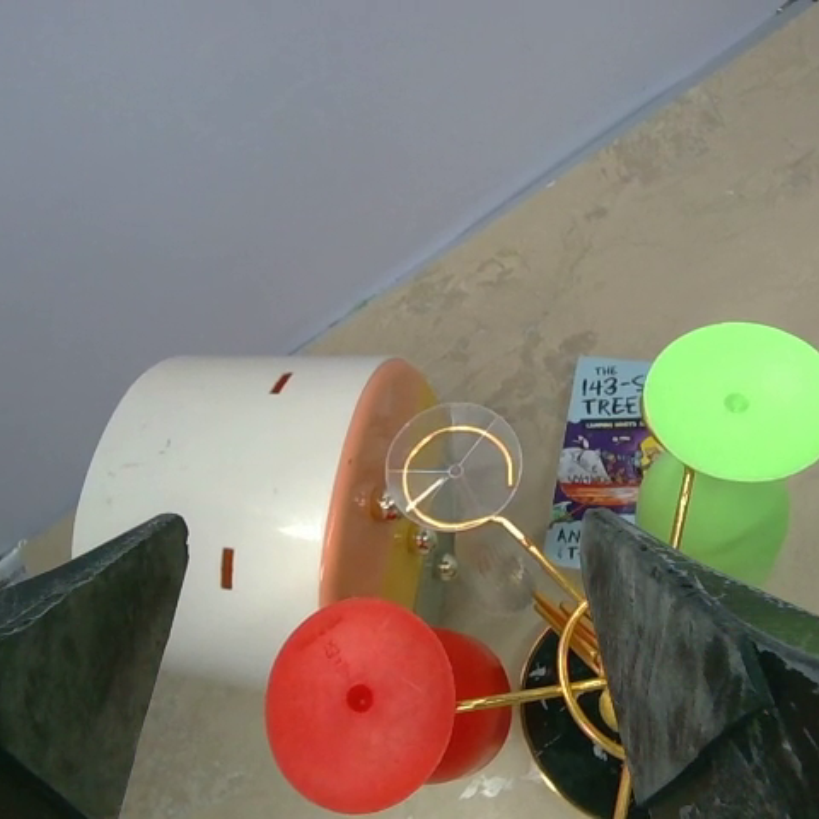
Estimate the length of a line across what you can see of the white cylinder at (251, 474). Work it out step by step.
Physical size: about 19.6 cm
Edge pixels: (216, 677), (272, 359)
Size in the image = sqrt((272 - 216)^2 + (677 - 359)^2) = 323 px
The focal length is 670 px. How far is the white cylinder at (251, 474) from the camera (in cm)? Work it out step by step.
Distance from the camera = focal length * physical size / size in the image = 670 * 19.6 / 323 = 40.7 cm
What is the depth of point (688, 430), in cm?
26.9
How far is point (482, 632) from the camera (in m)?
0.55
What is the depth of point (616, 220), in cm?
70.2
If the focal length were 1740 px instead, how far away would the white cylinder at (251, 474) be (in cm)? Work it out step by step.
Distance from the camera = focal length * physical size / size in the image = 1740 * 19.6 / 323 = 105.6 cm
